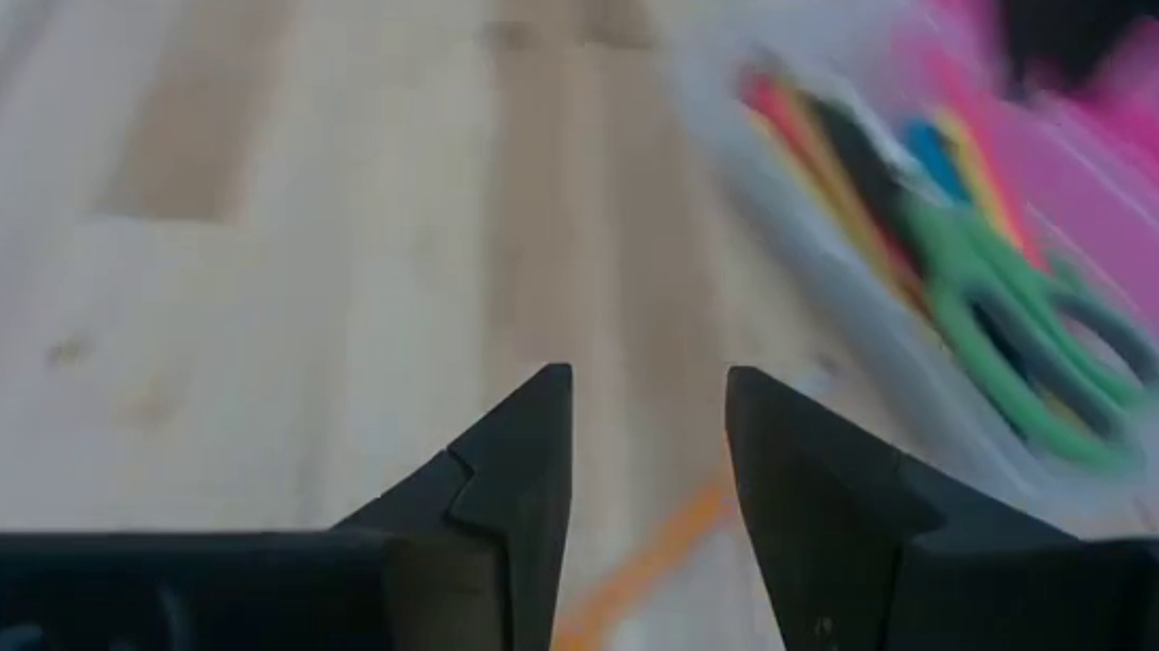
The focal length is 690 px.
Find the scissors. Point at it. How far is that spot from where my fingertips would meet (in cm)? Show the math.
Where the fingertips would meet: at (652, 389), depth ≈ 10.9 cm
Scissors: at (1006, 307), depth ≈ 22.3 cm
Ahead = object depth - fingertip depth = 22.3 - 10.9 = 11.4 cm
Right of the fingertips ≈ 12.6 cm
Down from the fingertips ≈ -0.7 cm
Distance = sqrt(ahead^2 + right^2 + down^2) = sqrt(11.4^2 + 12.6^2 + (-0.7)^2) = 17.0 cm
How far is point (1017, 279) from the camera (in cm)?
23.2
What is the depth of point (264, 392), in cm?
20.6
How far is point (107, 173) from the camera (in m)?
0.243
